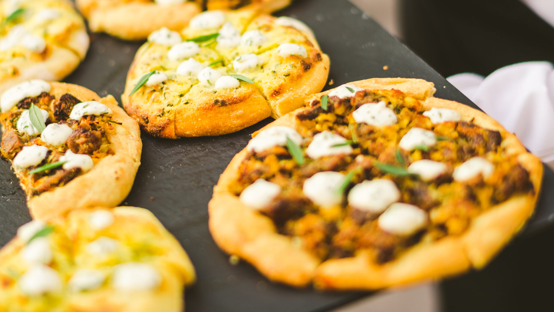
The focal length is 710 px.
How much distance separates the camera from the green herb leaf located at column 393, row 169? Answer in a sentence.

The green herb leaf located at column 393, row 169 sits about 25.8 cm away.

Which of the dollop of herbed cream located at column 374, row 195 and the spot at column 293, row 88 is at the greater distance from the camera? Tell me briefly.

Farther: the spot at column 293, row 88

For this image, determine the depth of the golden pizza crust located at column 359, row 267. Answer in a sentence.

The camera is 23.7 cm from the golden pizza crust located at column 359, row 267.

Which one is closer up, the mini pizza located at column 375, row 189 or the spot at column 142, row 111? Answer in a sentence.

I'd say the mini pizza located at column 375, row 189.

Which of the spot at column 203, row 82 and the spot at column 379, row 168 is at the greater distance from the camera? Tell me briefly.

The spot at column 203, row 82.

